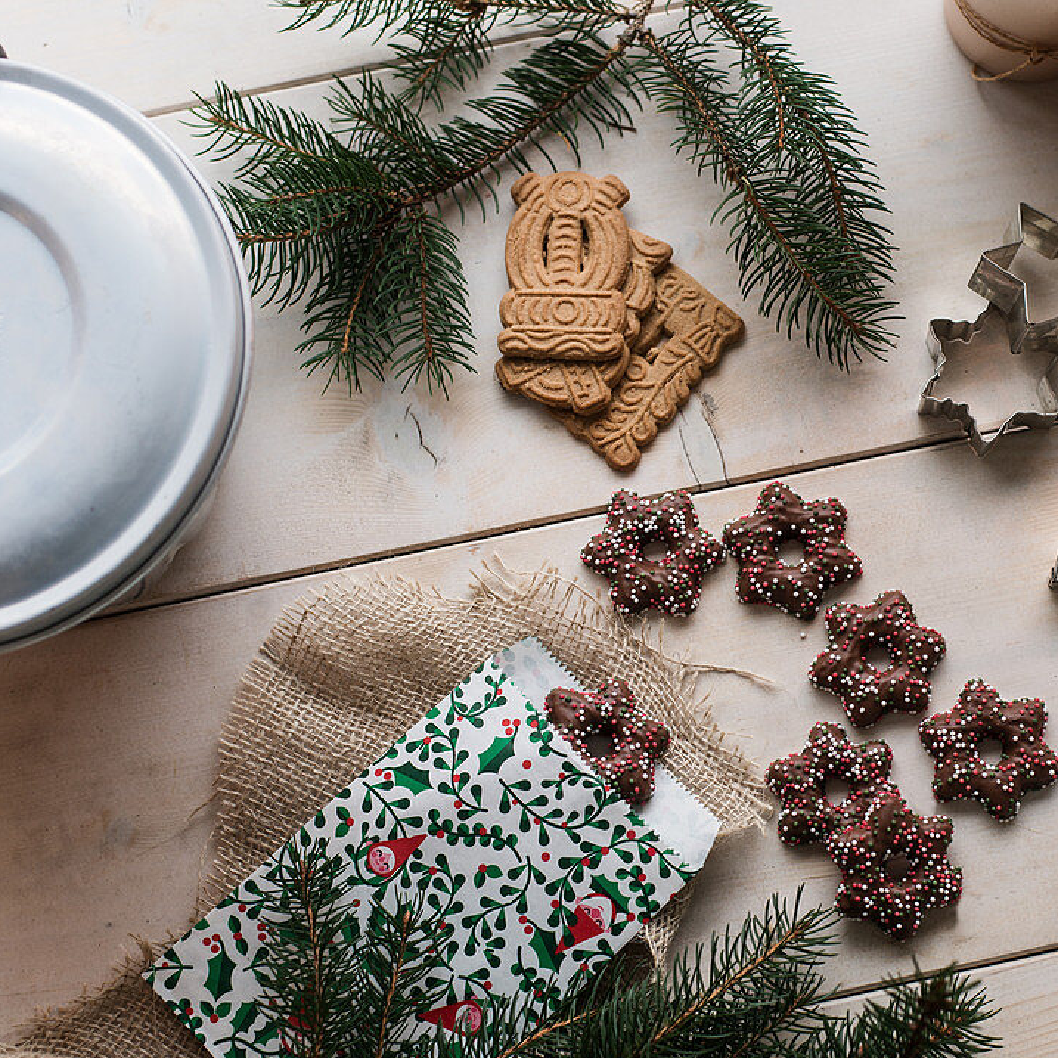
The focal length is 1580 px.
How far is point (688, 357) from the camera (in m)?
0.519
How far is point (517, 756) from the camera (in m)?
0.496
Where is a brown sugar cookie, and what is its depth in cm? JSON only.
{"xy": [567, 291], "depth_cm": 51.0}
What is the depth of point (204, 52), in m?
0.531
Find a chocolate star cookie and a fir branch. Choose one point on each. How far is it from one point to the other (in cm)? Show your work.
Chocolate star cookie: pixel (652, 568), depth ≈ 51.2 cm
Fir branch: pixel (390, 204), depth ≈ 50.6 cm
Offset in the image plane ≈ 14.4 cm
Depth offset = 51.2 − 50.6 = 0.6 cm
Total distance = √(offset in the image plane² + depth offset²) = √(14.4² + 0.6²) = 14.4 cm
